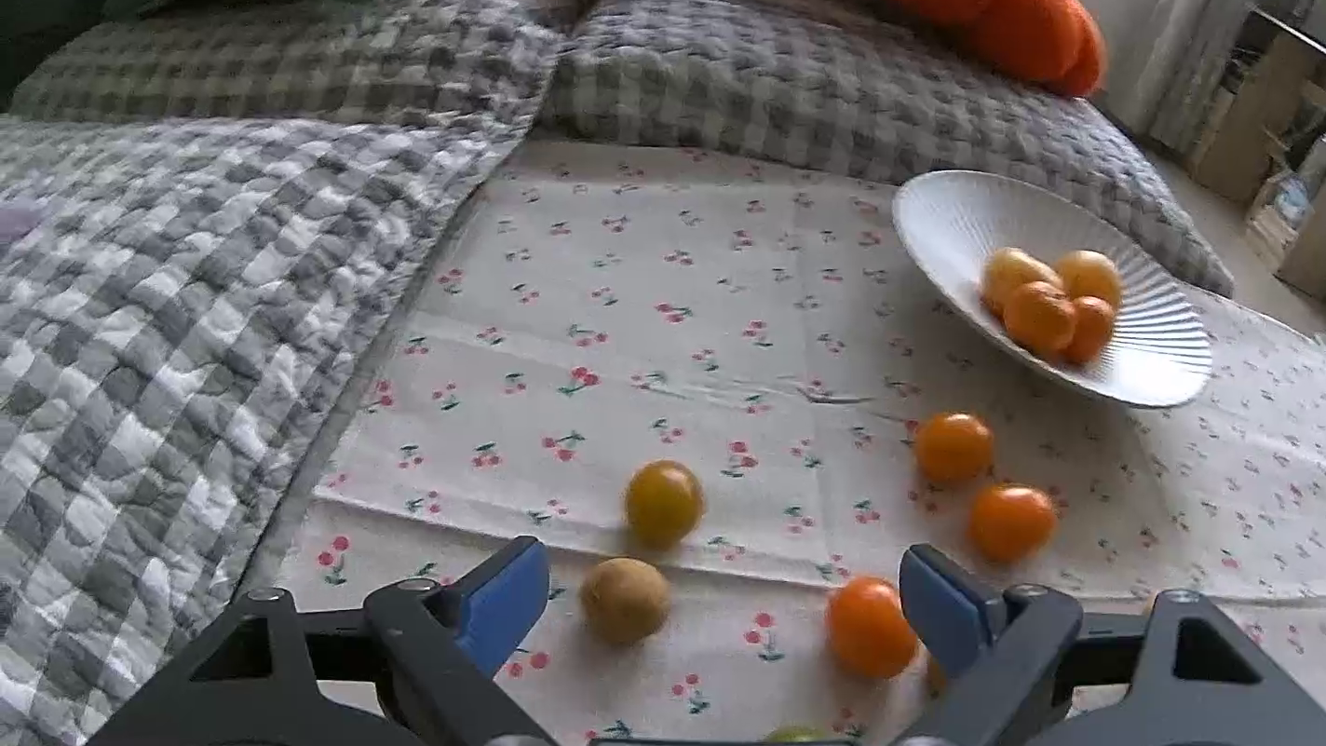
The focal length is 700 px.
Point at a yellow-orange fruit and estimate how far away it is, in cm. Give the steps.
Position in the image: (665, 504)
Opposite edges: (630, 535), (693, 472)
Span in the image = sqrt((693 - 630)**2 + (535 - 472)**2) = 89 px
Real span ~ 3.1 cm
Distance = focal length * real span / span in the image = 700 * 3.1 / 89 = 24.4 cm
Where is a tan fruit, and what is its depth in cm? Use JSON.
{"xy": [624, 600], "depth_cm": 21.1}
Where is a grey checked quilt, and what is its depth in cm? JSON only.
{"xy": [188, 277], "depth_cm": 20.7}
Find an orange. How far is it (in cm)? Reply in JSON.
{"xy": [870, 627], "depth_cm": 21.4}
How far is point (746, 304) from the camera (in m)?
0.35
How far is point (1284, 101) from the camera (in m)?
1.69
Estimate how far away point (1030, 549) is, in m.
0.26
